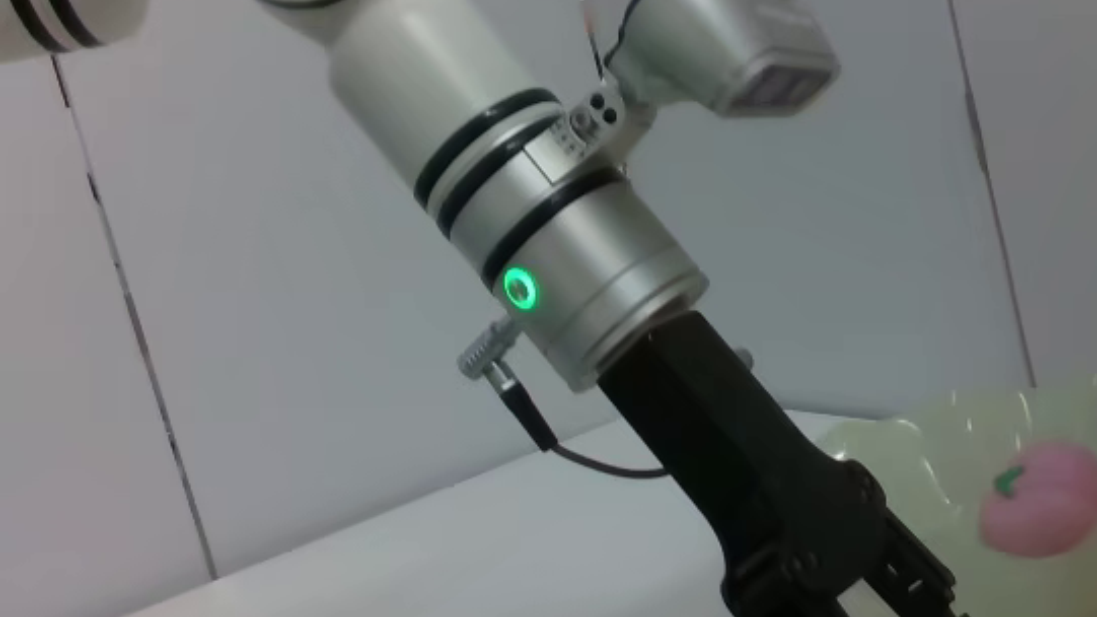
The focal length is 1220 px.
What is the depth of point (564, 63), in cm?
101.5
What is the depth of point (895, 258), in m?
0.798
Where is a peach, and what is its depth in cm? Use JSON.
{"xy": [1047, 498], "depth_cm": 53.5}
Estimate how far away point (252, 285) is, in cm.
91.0
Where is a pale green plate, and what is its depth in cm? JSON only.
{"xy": [943, 453], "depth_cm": 64.5}
